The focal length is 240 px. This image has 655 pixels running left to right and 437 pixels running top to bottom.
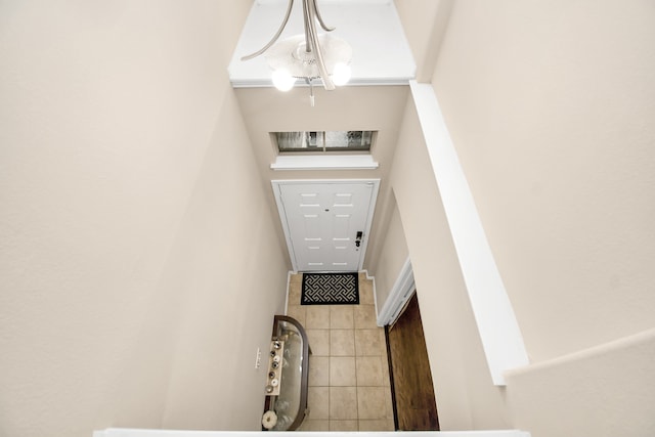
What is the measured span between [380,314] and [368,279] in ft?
2.55

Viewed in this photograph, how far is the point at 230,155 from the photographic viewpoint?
62.1 inches

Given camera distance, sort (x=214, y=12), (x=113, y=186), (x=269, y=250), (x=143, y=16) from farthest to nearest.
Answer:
(x=269, y=250) → (x=214, y=12) → (x=143, y=16) → (x=113, y=186)

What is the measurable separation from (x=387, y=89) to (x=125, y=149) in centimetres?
155

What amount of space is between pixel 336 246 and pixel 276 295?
3.30 feet

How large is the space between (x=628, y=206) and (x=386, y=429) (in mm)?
3096

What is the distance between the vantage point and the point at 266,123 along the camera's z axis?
187 centimetres

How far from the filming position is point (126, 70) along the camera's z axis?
2.42 ft

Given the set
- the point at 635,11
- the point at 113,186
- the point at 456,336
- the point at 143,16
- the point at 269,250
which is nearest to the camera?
the point at 635,11

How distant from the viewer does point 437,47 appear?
4.56ft

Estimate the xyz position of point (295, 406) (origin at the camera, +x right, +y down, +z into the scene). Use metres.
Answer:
(-0.29, 1.68, 2.17)

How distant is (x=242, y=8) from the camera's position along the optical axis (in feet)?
5.84

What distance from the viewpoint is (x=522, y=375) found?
73 centimetres

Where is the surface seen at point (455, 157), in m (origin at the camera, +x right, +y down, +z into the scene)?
(0.66, -0.32, 1.25)

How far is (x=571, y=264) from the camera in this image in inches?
25.5

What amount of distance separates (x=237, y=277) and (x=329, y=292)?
2.23 m

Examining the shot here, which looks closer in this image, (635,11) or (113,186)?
(635,11)

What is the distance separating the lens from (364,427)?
2.63 meters

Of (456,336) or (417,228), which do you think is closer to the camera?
(456,336)

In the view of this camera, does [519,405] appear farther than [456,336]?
No

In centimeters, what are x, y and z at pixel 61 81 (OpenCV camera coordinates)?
(-61, -32, 56)

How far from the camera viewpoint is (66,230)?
0.56 meters

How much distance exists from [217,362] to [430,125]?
5.88 feet
